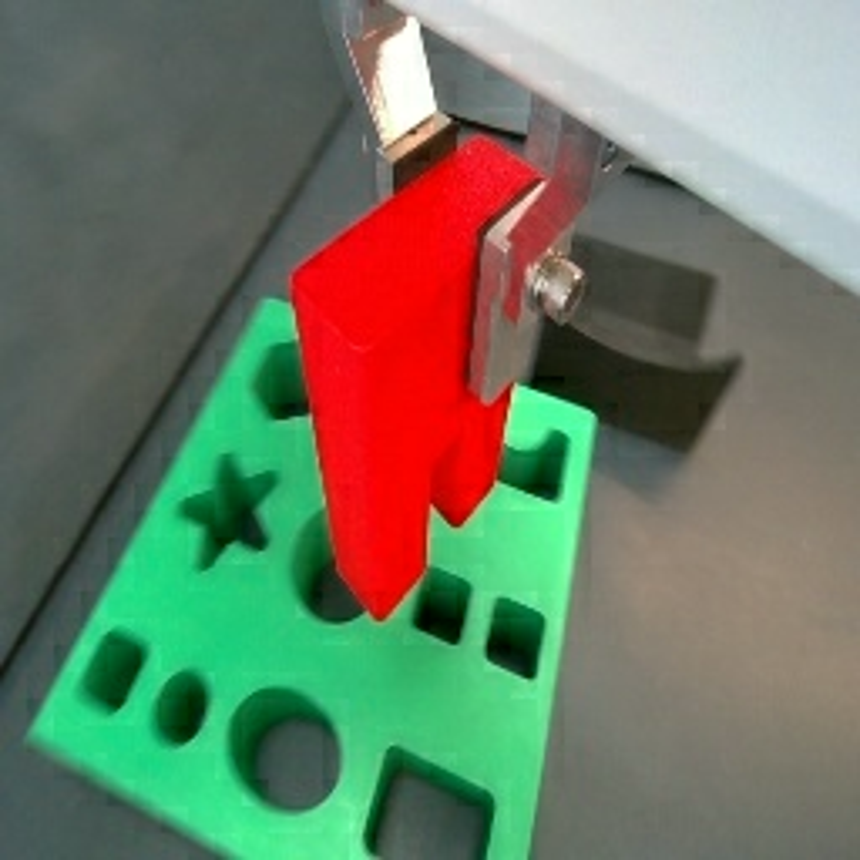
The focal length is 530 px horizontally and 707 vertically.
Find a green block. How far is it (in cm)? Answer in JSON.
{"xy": [223, 629], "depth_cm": 26.8}
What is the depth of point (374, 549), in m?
0.15
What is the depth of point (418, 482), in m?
0.15
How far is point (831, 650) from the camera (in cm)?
31.3
